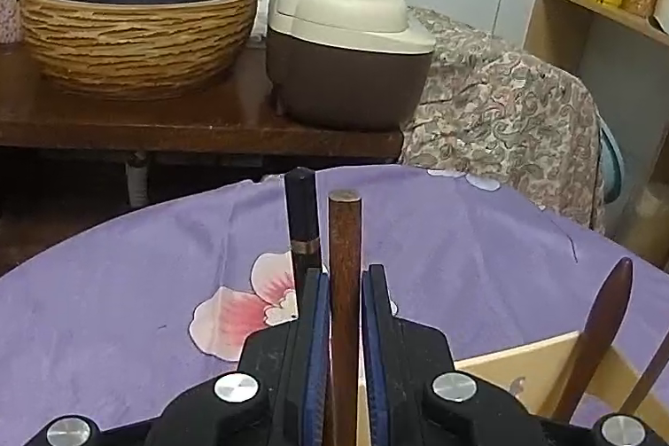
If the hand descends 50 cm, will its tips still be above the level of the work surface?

No

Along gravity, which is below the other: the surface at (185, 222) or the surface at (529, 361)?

The surface at (185, 222)

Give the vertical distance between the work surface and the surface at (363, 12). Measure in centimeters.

About 14.0 cm

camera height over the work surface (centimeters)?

About 31.2 cm

